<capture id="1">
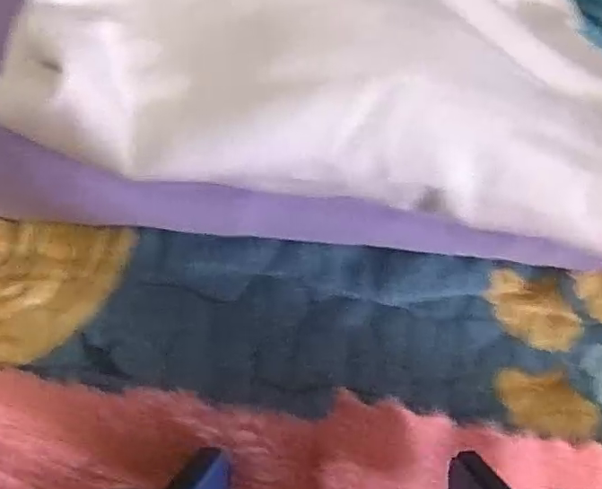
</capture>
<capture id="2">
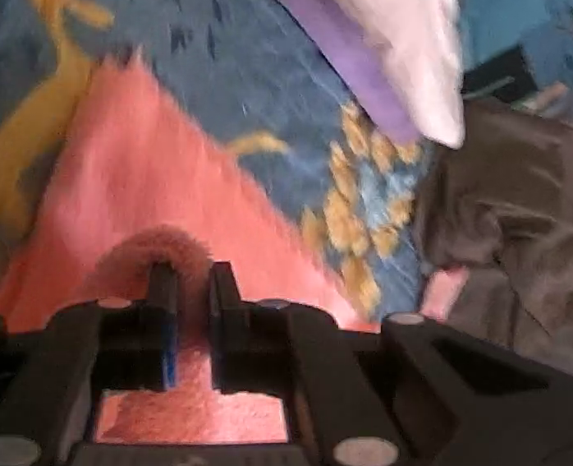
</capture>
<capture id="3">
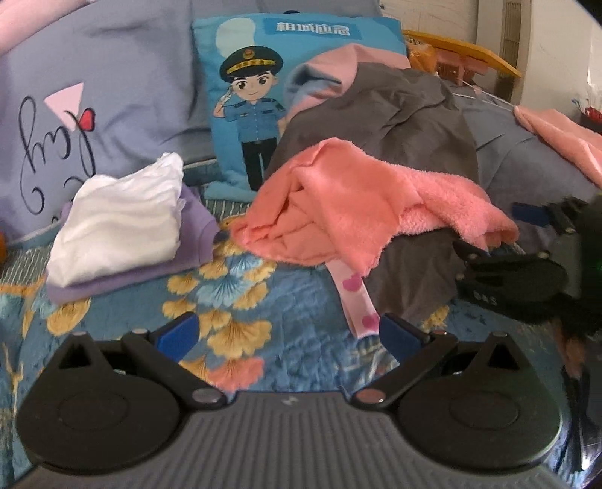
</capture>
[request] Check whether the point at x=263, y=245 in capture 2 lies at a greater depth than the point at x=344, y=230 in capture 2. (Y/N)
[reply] N
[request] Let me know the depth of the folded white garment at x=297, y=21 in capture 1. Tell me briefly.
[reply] Somewhere near 6.0 inches.
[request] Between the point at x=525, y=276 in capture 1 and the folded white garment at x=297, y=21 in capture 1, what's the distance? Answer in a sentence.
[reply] I'd say 5.5 inches.
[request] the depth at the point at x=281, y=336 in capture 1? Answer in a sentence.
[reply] The point at x=281, y=336 in capture 1 sits about 7.8 inches away.
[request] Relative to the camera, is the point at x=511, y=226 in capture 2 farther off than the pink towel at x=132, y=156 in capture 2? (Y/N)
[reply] Y
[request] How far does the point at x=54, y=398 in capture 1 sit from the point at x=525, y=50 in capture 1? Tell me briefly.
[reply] About 6.7 inches apart.
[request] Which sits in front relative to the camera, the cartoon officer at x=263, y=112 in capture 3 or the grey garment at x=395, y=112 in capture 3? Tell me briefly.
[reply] The grey garment, by the look of it.
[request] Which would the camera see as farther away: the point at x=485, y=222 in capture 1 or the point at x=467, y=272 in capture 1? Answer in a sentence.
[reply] My answer is the point at x=467, y=272 in capture 1.
